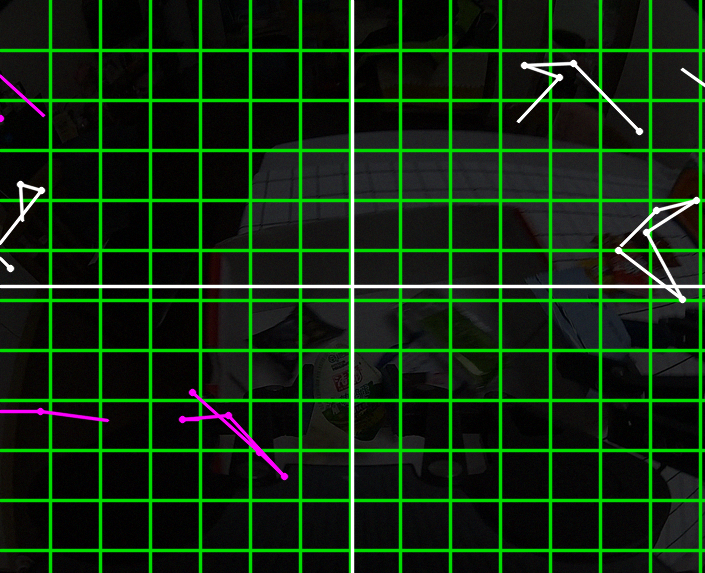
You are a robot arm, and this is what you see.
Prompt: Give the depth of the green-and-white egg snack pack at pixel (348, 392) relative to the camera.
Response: Looks like 134 mm.

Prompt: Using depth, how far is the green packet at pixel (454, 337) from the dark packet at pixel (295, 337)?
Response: Just about 139 mm.

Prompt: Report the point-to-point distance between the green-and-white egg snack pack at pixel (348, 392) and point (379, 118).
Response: About 2014 mm.

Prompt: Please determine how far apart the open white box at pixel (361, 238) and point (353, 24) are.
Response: I'd say 2397 mm.

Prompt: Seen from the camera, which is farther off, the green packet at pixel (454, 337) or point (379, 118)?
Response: The farther one is point (379, 118).

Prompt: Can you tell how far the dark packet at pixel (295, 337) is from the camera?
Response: 287 mm, roughly.

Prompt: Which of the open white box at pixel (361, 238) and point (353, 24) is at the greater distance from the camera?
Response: Point (353, 24) is the farther one.

